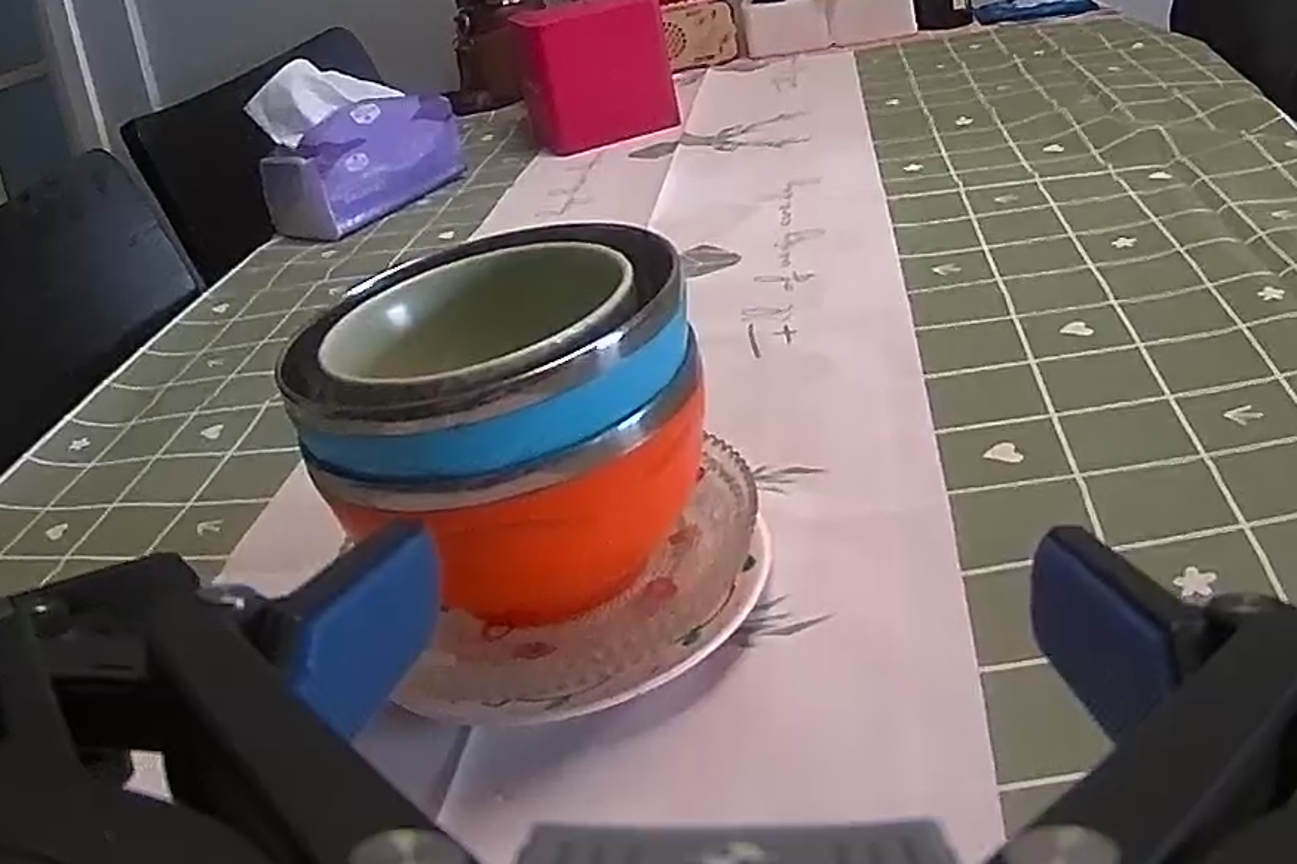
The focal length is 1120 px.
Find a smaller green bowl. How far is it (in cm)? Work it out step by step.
Position in the image: (478, 315)
Endpoints: (321, 367), (631, 270)
Size in the image = √((631 − 321)² + (367 − 270)²) = 325 px
Physical size ≈ 9.8 cm
Distance from the camera = focal length × physical size ÷ size in the image = 1120 × 9.8 ÷ 325 = 33.8 cm
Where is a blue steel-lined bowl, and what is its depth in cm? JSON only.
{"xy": [462, 423], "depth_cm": 27.6}
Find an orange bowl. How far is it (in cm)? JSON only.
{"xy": [536, 557], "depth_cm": 29.6}
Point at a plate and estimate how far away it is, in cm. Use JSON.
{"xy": [701, 584], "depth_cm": 32.4}
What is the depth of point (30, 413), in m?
0.609
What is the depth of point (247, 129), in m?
0.948
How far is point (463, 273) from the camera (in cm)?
36.0
